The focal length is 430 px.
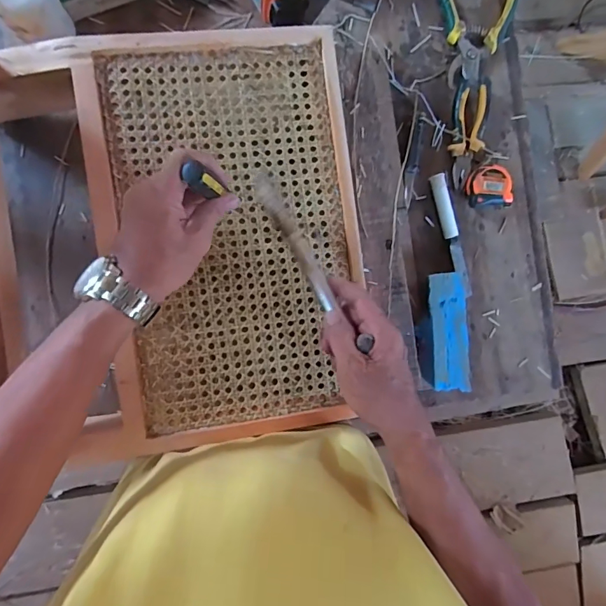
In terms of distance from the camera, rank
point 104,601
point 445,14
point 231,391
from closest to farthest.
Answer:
point 104,601 < point 231,391 < point 445,14

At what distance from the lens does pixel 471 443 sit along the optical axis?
1.420 metres

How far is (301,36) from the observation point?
1.720 feet

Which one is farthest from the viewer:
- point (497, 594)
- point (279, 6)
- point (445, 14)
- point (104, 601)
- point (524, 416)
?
point (524, 416)

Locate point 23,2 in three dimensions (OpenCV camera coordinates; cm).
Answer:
(-33.6, -36.1, 51.5)

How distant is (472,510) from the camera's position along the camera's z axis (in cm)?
36.6

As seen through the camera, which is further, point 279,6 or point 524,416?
point 524,416

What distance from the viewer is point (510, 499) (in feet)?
4.677

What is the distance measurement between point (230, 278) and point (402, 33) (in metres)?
0.466

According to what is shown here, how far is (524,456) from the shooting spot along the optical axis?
1.424 metres

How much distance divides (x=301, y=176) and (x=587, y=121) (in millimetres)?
1362

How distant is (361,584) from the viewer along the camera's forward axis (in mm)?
271

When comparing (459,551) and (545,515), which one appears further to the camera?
(545,515)

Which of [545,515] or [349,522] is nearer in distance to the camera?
[349,522]

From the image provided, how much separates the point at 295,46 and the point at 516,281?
46.4 cm

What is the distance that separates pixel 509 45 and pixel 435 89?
0.436 feet

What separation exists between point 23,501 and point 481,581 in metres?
0.354

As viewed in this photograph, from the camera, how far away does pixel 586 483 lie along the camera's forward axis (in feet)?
4.741

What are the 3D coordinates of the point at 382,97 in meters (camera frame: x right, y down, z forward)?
(0.116, -0.300, 0.624)

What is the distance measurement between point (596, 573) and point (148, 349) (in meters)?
1.787

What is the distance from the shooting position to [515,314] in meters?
0.662

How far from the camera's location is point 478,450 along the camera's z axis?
1.420 m

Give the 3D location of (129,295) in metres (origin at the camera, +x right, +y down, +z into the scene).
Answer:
(-0.139, -0.006, 0.344)
